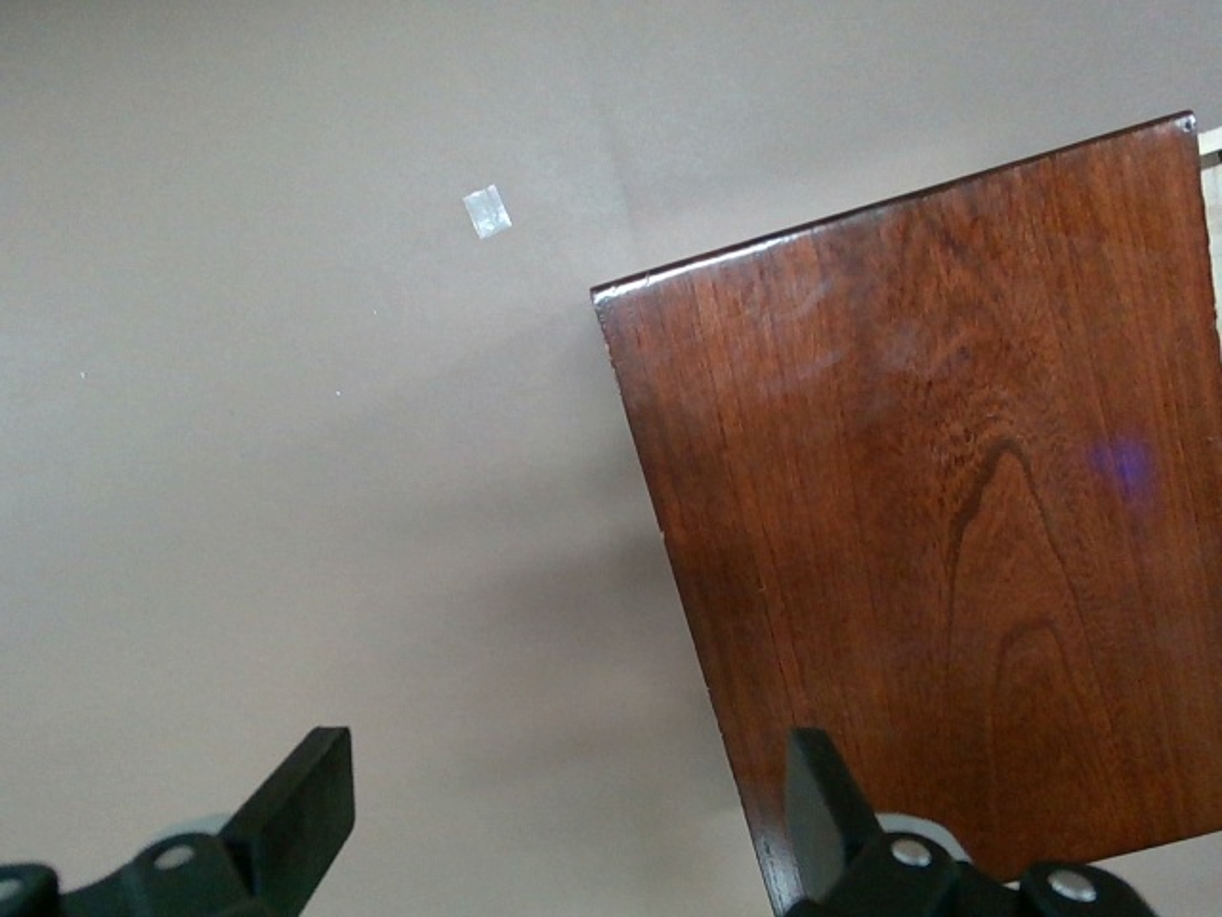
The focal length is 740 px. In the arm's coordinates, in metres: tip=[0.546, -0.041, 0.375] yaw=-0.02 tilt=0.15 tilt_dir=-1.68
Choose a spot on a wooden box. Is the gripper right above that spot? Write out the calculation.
Wooden box: at (953, 514)
Where the gripper would land: (609, 429)
Error right in the image ≈ 0.159 m
Error up in the image ≈ -0.002 m
Image right, in the arm's axes = (cos(yaw), sin(yaw)) = (cos(-0.02), sin(-0.02)) = (1.000, -0.020)
Image up, in the arm's axes = (-sin(yaw), cos(yaw)) = (0.020, 1.000)
Move = error right × image right + error up × image up = 0.159 × (1.000, -0.020) + (-0.002) × (0.020, 1.000) = (0.159, -0.005) m
Target = tip + move = (0.546, -0.041) + (0.159, -0.005) = (0.705, -0.046) m
Length of the move = √(0.159² + (-0.005)²) = 0.159 m
Lined up (within 0.02 m)? 0.159 ≥ 0.02, so no
